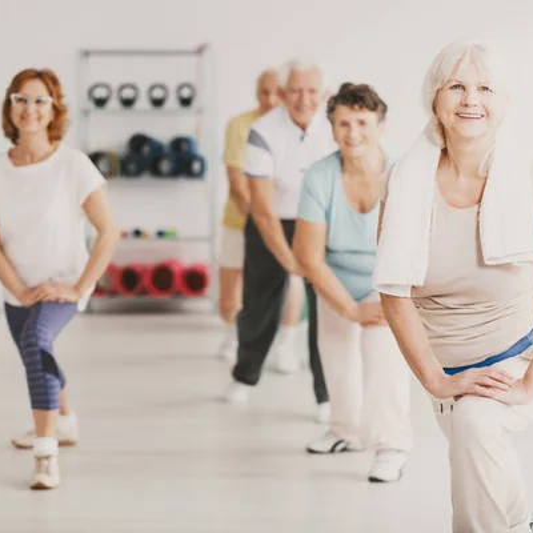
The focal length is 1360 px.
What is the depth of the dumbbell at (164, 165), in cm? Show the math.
Edges: (151, 165), (179, 165)
Real size ≈ 19.4 cm
Size in pixels = 179 - 151 = 28 px
Distance from the camera = focal length * real size / size in pixels = 1360 * 19.4 / 28 = 942.3 cm
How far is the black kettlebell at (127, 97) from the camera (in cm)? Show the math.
Edges: (127, 82), (127, 108)
Real size ≈ 18.4 cm
Size in pixels = 108 - 82 = 26 px
Distance from the camera = focal length * real size / size in pixels = 1360 * 18.4 / 26 = 962.5 cm
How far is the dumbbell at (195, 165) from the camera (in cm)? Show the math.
Edges: (193, 153), (193, 178)
Real size ≈ 17.6 cm
Size in pixels = 178 - 153 = 25 px
Distance from the camera = focal length * real size / size in pixels = 1360 * 17.6 / 25 = 957.4 cm
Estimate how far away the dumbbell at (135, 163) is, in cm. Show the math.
Edges: (120, 165), (148, 165)
Real size ≈ 19.6 cm
Size in pixels = 148 - 120 = 28 px
Distance from the camera = focal length * real size / size in pixels = 1360 * 19.6 / 28 = 952.0 cm
